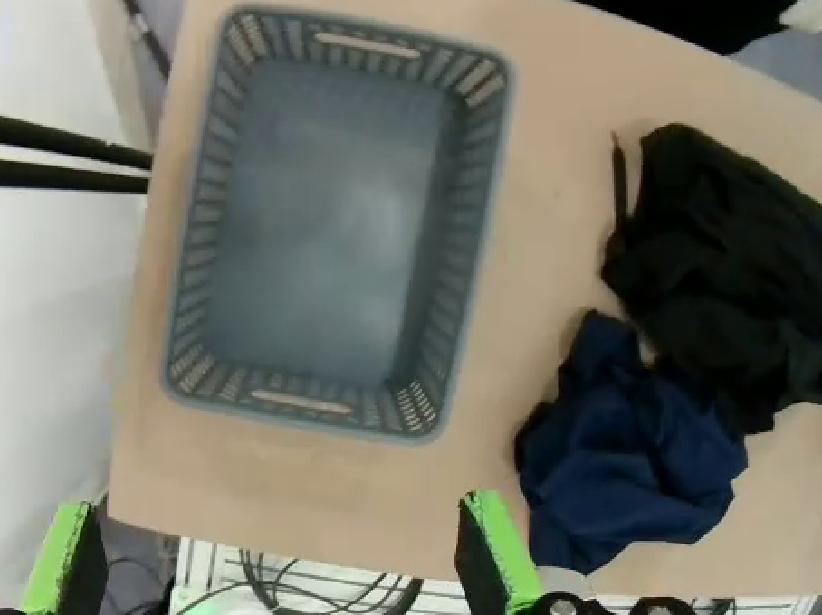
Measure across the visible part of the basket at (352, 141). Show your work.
Physical size ≈ 30.7 cm
Edges: (298, 420), (374, 26)
Size in the image = √((374 - 298)² + (420 - 26)²) = 401 px
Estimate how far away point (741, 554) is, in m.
0.65
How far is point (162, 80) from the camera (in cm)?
146.2
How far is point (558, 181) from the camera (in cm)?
57.7
